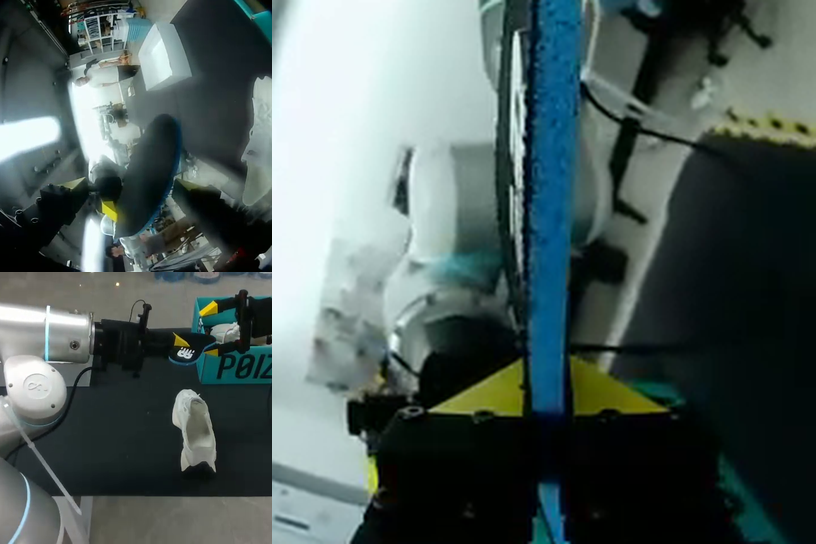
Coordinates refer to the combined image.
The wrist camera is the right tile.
Judging by eye, point x=306, y=224 is 3.0 m from the camera.
Relative to the camera, point x=617, y=42 sits at a depth of 2.8 m.
From the viewpoint of this photo, point x=783, y=157 is 0.6 m away.
Comparing point x=290, y=222 and point x=737, y=68, the more distant object is point x=290, y=222.
From the camera's viewpoint, the farther of point x=800, y=171 and point x=588, y=278 is point x=588, y=278.
